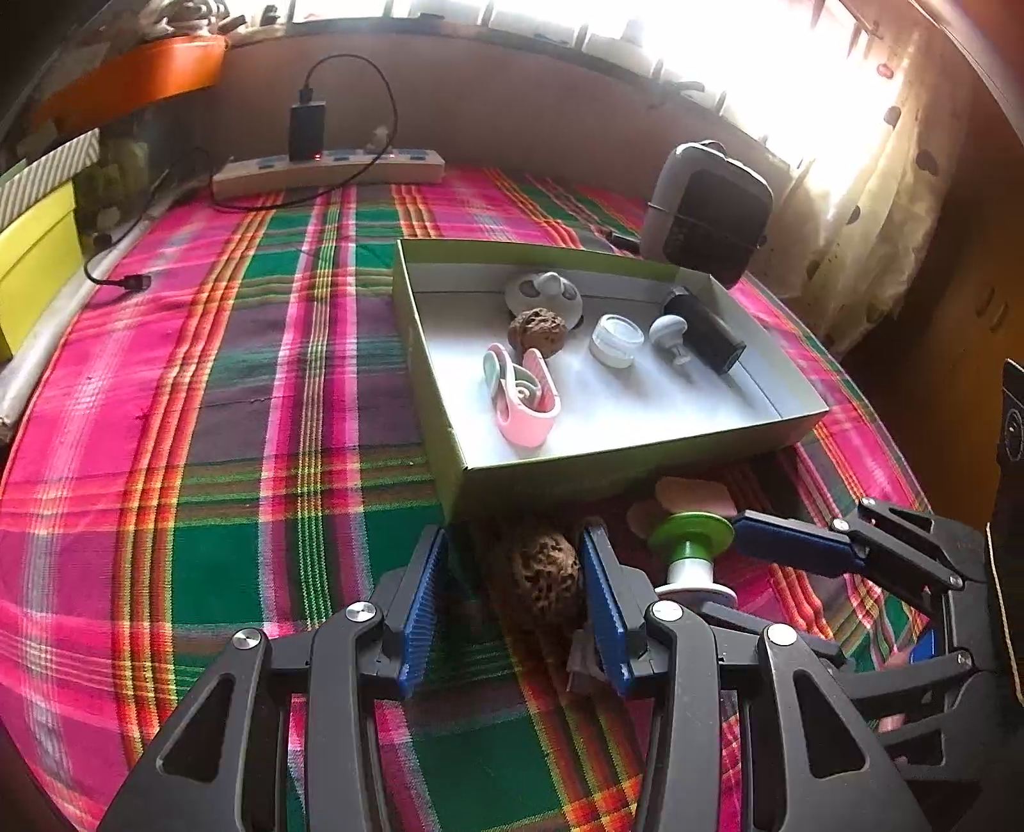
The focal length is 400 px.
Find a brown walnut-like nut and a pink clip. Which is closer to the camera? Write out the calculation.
Brown walnut-like nut: pixel (538, 330), depth ≈ 17.5 cm
Pink clip: pixel (524, 423), depth ≈ 14.9 cm
Depths: 14.9 < 17.5
Closer: pink clip
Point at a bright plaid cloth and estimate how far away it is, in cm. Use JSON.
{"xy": [218, 463], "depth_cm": 12.1}
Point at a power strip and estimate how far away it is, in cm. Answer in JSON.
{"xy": [247, 177], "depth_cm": 26.4}
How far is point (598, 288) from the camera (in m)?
0.25
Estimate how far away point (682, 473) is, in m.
0.17
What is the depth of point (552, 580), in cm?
10.6
